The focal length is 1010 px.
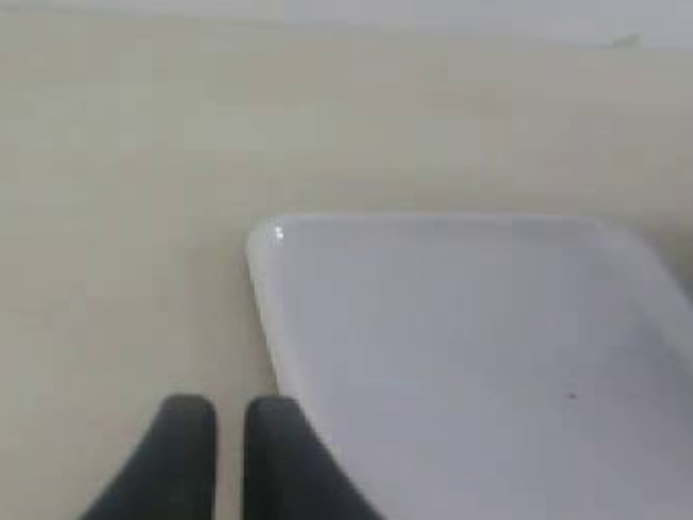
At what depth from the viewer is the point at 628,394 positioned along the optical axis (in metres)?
0.39

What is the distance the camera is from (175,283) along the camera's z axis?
1.324ft

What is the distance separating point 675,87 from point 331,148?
0.849ft

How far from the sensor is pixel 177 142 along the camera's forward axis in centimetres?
50.0

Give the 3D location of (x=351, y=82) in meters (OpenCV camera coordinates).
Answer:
(0.003, -0.104, 0.594)

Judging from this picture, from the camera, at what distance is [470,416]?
0.37 metres

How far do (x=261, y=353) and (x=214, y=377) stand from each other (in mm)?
23

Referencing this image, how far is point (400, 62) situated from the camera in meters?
0.63

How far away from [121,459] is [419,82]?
353 mm

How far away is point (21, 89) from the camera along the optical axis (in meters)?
0.52

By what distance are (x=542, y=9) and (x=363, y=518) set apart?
2.075 feet

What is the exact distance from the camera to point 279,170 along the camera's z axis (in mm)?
494

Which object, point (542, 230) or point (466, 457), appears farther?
point (542, 230)

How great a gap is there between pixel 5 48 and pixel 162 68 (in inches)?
3.56

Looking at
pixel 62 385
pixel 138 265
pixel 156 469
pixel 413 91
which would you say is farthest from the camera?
pixel 413 91

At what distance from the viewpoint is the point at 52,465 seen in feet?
1.03

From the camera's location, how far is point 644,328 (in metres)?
0.43

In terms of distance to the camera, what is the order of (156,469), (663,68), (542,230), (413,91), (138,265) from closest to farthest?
(156,469) < (138,265) < (542,230) < (413,91) < (663,68)

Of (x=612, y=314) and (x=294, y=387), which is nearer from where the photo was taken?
(x=294, y=387)

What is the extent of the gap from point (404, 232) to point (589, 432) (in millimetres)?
130

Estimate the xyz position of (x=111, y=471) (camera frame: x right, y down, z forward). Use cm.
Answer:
(-7.4, 6.7, 31.7)

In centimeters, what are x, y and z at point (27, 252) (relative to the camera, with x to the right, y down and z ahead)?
(-13.0, -0.3, 40.3)

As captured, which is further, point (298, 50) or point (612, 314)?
point (298, 50)
